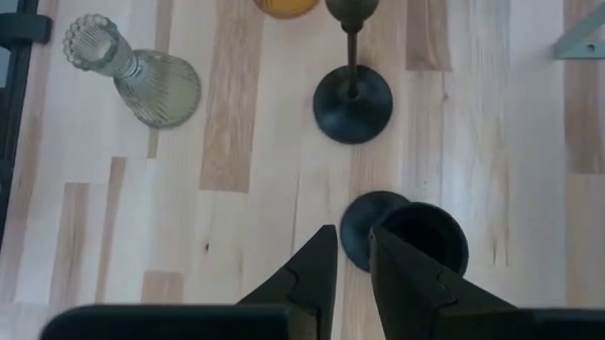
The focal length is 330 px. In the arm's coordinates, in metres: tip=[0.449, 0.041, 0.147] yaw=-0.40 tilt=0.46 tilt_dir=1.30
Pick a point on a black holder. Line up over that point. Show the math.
Black holder: at (373, 208)
Where the gripper would land: (349, 226)
Error right in the picture ~ 0.018 m
Error up in the picture ~ 0.013 m
Picture right, in the arm's axes = (cos(yaw), sin(yaw)) = (cos(-0.40), sin(-0.40)) = (0.921, -0.389)
Picture up, in the arm's axes = (-sin(yaw), cos(yaw)) = (0.389, 0.921)
Move = error right * picture right + error up * picture up = 0.018 * (0.921, -0.389) + 0.013 * (0.389, 0.921) = (0.022, 0.005) m
Goal = tip + move = (0.449, 0.041) + (0.022, 0.005) = (0.471, 0.046) m
Distance to move = sqrt(0.022**2 + 0.005**2) = 0.023 m
Lined up before the move (within 0.02 m)? 0.023 >= 0.02, so no
